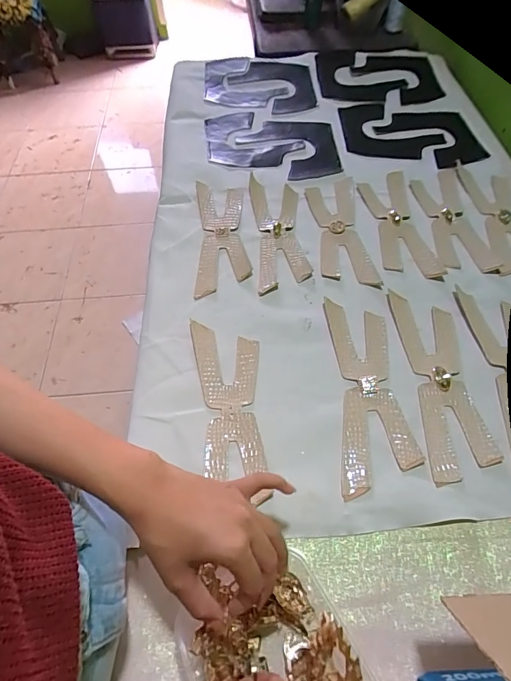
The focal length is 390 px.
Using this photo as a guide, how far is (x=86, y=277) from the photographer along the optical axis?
1.498 metres

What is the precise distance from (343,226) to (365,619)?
1.586ft

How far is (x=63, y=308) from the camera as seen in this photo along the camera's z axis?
1.434 metres

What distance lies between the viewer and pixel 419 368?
1.511 ft

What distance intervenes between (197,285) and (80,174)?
1.615 metres

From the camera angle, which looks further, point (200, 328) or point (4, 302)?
point (4, 302)

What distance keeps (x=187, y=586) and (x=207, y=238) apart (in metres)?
0.455

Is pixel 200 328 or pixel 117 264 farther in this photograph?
pixel 117 264

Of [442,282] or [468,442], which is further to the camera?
[442,282]

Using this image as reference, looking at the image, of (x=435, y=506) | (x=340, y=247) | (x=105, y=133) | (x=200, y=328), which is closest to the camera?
(x=435, y=506)

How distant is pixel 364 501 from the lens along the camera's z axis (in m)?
0.383

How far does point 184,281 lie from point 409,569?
0.424m

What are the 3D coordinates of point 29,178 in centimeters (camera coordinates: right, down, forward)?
(-105.8, -75.7, 181.7)

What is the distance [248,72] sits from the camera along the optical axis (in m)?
0.807

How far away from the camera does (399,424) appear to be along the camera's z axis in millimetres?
425

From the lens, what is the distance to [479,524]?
370 mm

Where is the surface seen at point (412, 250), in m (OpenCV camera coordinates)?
(0.225, -0.129, 0.556)

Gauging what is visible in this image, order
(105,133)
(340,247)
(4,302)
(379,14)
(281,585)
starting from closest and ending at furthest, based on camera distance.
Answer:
(281,585), (340,247), (379,14), (4,302), (105,133)

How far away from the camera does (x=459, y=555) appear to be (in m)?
0.360

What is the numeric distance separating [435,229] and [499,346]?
20.4 cm

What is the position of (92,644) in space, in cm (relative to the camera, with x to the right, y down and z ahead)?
(-10.2, 19.0, 24.3)

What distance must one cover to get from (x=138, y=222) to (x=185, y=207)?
1.156 metres

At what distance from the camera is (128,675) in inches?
12.58
